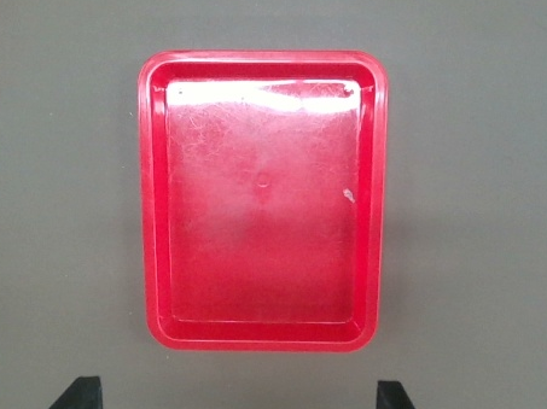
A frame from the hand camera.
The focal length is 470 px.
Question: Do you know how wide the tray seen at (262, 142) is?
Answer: 26.1 cm

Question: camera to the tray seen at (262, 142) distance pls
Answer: 52.8 cm

